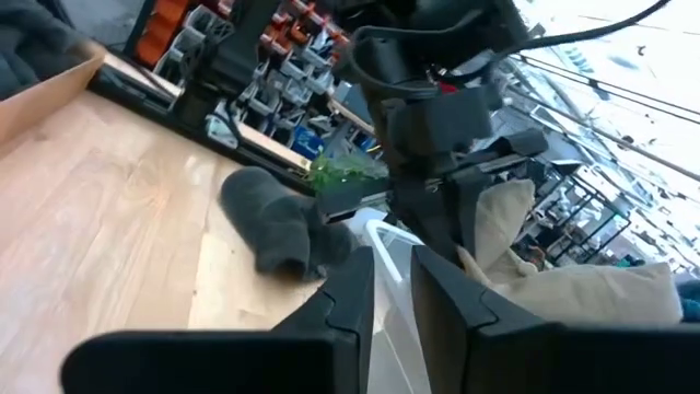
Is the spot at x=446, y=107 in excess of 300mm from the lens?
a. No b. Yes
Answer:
a
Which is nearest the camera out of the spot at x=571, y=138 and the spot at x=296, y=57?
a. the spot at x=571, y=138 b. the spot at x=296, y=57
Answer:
b
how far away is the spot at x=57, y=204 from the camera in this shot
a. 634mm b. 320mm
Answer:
b
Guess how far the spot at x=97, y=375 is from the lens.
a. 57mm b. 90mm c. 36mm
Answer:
c
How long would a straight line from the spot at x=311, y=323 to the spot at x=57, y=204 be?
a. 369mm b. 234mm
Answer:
a
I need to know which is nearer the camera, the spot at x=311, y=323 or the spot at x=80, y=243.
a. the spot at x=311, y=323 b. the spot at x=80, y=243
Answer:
a
